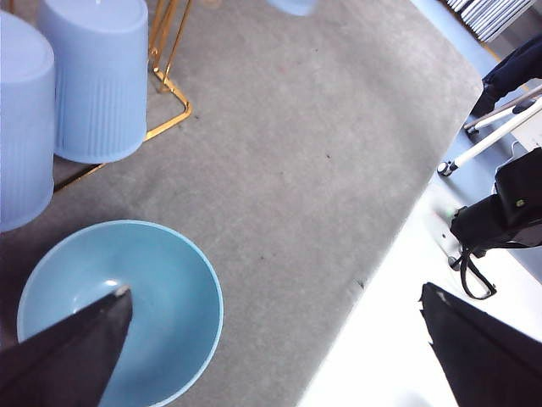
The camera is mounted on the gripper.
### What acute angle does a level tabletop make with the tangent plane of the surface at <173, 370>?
about 65°

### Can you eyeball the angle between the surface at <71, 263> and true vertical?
about 23°

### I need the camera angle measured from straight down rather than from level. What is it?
about 38°

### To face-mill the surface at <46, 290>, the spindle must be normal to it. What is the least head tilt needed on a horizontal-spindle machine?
about 22°

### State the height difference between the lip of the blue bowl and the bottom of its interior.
about 48 millimetres

